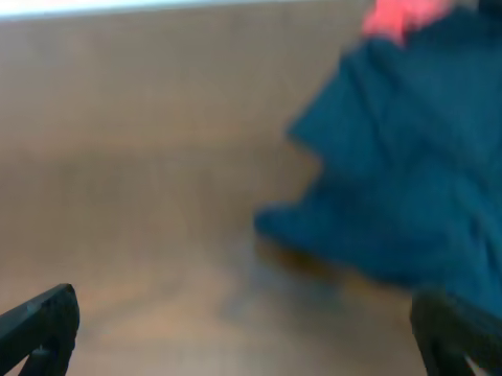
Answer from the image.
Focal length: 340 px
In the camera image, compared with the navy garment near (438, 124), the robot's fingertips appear lower.
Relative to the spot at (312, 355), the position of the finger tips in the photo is higher.
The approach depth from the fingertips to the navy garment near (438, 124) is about 29.8cm.
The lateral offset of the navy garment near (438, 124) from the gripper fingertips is 21.6cm to the right.
